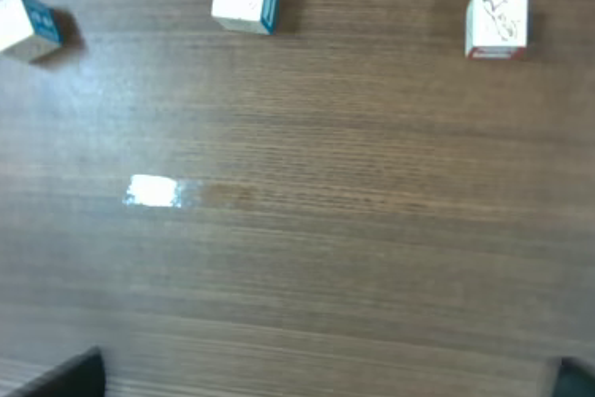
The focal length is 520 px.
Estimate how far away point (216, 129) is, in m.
0.335
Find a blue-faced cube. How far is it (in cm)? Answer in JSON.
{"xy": [18, 18], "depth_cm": 31.5}
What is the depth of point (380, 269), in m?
0.327
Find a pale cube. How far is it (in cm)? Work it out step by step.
Location: (497, 8)
Opposite edges: (467, 24), (527, 24)
Size in the image = 527 - 467 = 60 px
Physical size ≈ 3.3 cm
Distance = focal length * physical size / size in the image = 520 * 3.3 / 60 = 28.6 cm
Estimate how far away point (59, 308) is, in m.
0.349
